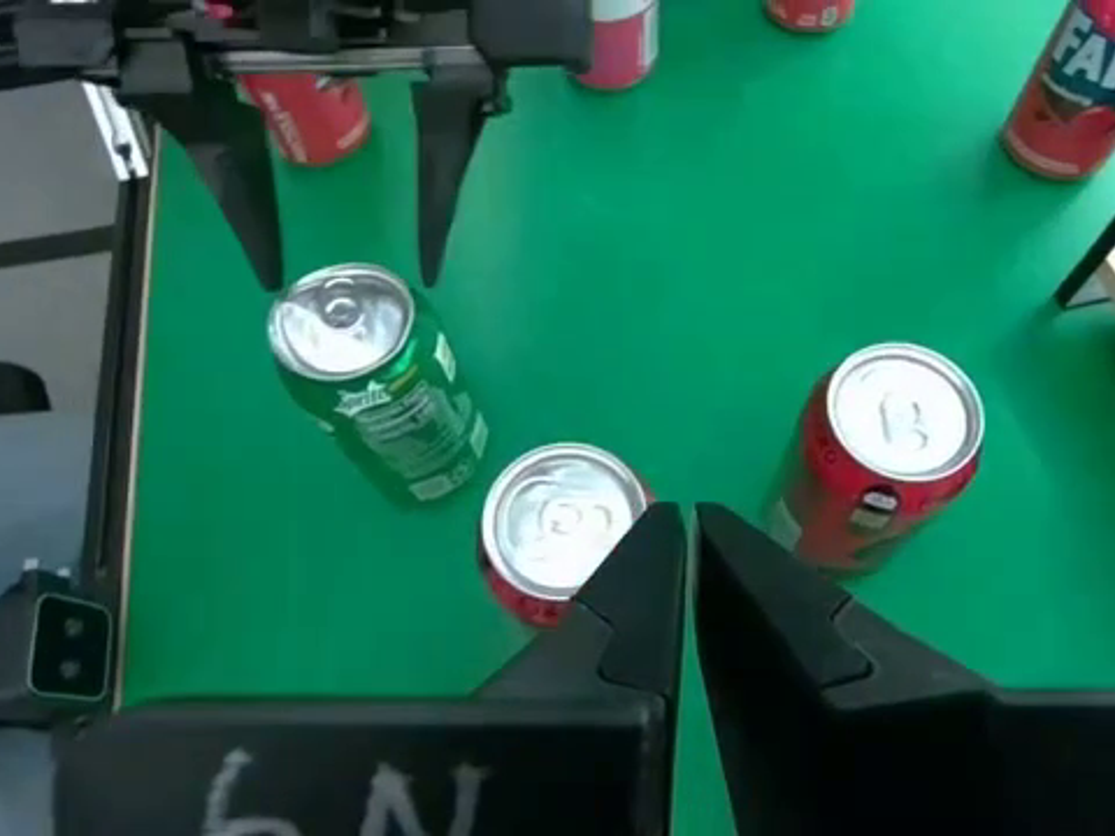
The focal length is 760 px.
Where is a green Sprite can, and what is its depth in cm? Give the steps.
Pixel: (361, 347)
Endpoints: (329, 431), (438, 327)
Size in pixels = sqrt((438 - 329)**2 + (431 - 327)**2) = 151 px
Real size ~ 5.8 cm
Depth = focal length * real size / size in pixels = 760 * 5.8 / 151 = 29.2 cm
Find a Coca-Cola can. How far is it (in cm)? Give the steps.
Pixel: (567, 498)
Endpoints: (493, 593), (603, 452)
Size in pixels = sqrt((603 - 493)**2 + (593 - 452)**2) = 179 px
Real size ~ 5.9 cm
Depth = focal length * real size / size in pixels = 760 * 5.9 / 179 = 25.1 cm
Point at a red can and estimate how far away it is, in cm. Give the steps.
Pixel: (881, 460)
Endpoints: (811, 398), (928, 514)
Size in pixels = sqrt((928 - 811)**2 + (514 - 398)**2) = 165 px
Real size ~ 5.7 cm
Depth = focal length * real size / size in pixels = 760 * 5.7 / 165 = 26.3 cm
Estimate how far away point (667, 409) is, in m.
0.40
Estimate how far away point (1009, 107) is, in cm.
49.0
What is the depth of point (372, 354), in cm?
27.8
